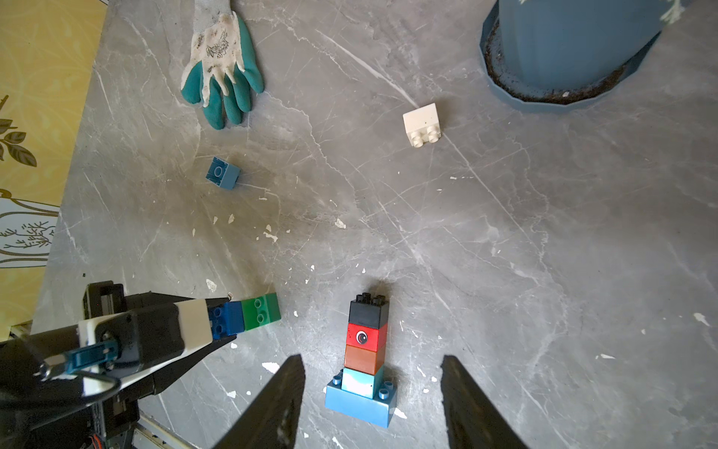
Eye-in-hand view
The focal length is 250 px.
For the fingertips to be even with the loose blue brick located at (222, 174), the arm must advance 0.27 meters.
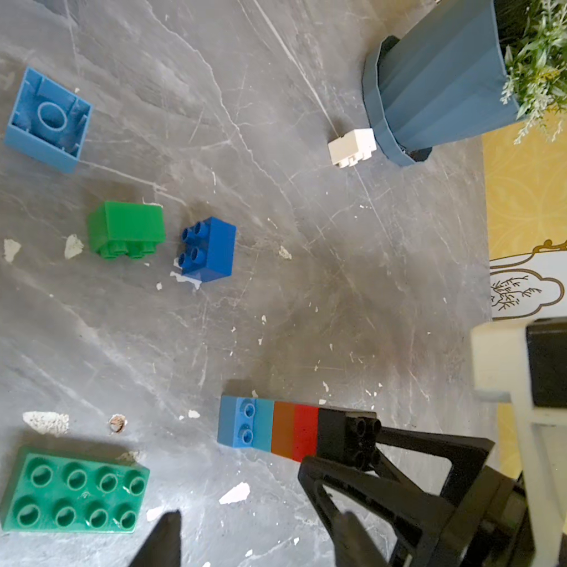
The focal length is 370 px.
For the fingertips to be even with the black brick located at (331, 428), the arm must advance 0.10 meters.
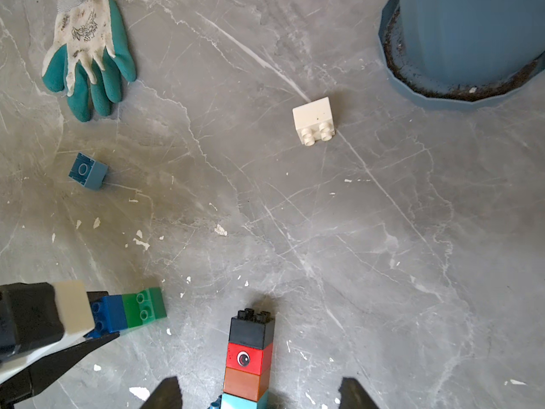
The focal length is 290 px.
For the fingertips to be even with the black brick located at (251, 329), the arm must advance 0.12 meters.
